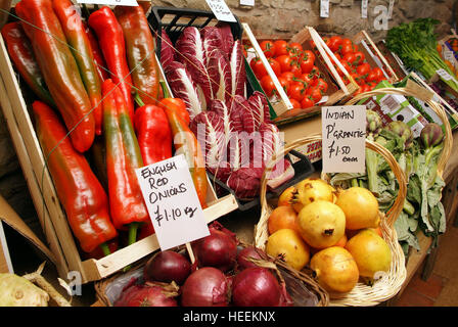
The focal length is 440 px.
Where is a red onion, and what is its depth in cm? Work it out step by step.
Position in the image: (148, 296)
Opposite edges: (115, 302), (177, 294)
Apparent size = √((177 - 115)² + (302 - 294)²) = 63 px
True size ≈ 6.8 cm
Distance = focal length · true size / apparent size = 440 · 6.8 / 63 = 47.5 cm
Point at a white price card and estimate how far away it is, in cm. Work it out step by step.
Position in the image: (172, 202)
Opposite edges: (159, 161), (185, 242)
Apparent size = √((185 - 159)² + (242 - 161)²) = 85 px
True size ≈ 10.3 cm
Distance = focal length · true size / apparent size = 440 · 10.3 / 85 = 53.3 cm
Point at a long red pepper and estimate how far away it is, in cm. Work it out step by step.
Position in the image: (123, 162)
Opposite edges: (108, 79), (131, 242)
Apparent size = √((131 - 108)² + (242 - 79)²) = 165 px
True size ≈ 21.5 cm
Distance = focal length · true size / apparent size = 440 · 21.5 / 165 = 57.3 cm
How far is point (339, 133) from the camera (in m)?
0.689
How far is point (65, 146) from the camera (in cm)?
55.8
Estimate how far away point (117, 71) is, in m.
0.639
